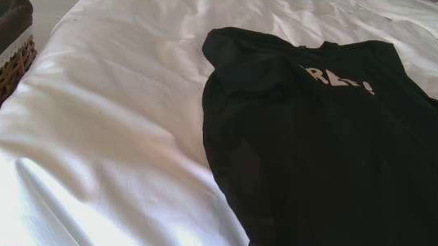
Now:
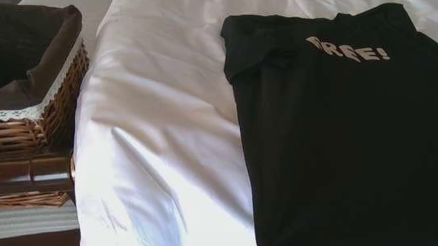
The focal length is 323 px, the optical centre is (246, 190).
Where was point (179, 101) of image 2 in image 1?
[130, 125]
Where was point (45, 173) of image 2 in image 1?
out of view
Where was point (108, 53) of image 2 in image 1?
[52, 56]
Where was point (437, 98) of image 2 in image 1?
[428, 150]
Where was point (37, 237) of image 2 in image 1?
out of view
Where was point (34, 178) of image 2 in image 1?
out of view
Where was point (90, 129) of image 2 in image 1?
out of view
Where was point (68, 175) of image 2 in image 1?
out of view
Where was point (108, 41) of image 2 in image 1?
[56, 42]
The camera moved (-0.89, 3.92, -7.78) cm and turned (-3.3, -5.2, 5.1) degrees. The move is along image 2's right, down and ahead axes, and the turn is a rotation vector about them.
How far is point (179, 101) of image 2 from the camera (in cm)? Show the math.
Same point in image 1: (130, 125)
Lens distortion: small
Corrected for the turn = (130, 125) rotated by (3.3, 5.2, -5.1) degrees = (155, 117)
Shift in x = 155 - 179 = -24 px
Pixels from centre = 155 - 246 = -91 px
Depth = (focal length · move right - pixels from centre · move ahead) / shift = (323 · (-0.89) - (-91) · (-7.78)) / (-24) = (-287.47 - 707.98) / (-24) = -995.45 / (-24) = 41.5 cm
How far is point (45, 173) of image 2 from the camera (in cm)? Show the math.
Same point in image 1: out of view, so can't triangulate
Depth by eye ≈ 38.5 cm
